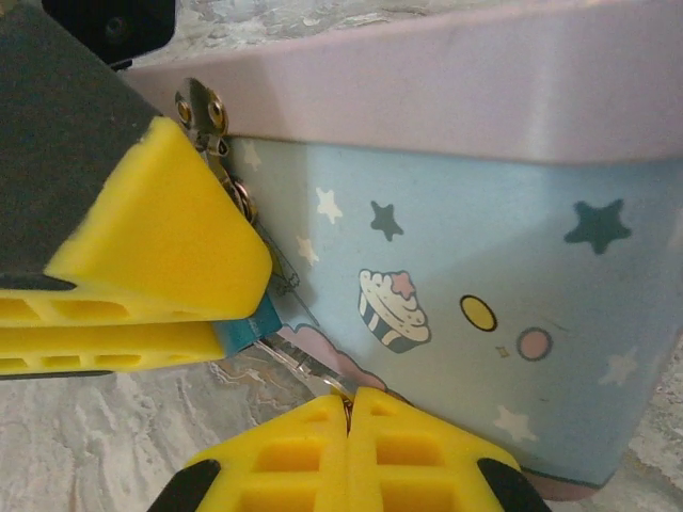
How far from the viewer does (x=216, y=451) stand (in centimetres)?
6.8

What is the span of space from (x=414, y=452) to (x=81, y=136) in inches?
2.92

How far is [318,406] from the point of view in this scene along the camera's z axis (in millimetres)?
84

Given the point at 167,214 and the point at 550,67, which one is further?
the point at 167,214

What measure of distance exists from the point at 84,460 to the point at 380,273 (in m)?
0.17

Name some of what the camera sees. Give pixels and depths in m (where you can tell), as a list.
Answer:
- silver key [304,368]
- pale blue box [480,267]: 0.066 m
- small teal padlock [243,323]

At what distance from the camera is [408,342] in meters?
0.09

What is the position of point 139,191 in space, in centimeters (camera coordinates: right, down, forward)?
(-3.2, -1.0, 6.5)

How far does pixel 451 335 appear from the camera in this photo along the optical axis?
3.01 inches

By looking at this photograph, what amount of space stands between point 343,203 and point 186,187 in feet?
0.09

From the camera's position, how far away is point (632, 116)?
0.150ft

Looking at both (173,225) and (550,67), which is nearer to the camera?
(550,67)

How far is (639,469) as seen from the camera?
0.12 meters

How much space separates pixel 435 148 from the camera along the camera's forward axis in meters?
0.06

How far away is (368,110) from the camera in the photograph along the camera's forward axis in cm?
6.5

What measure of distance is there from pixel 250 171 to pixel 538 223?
2.53 inches

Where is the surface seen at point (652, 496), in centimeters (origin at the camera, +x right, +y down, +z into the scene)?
(8.4, 6.6, 11.3)

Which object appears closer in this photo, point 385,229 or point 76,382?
point 385,229
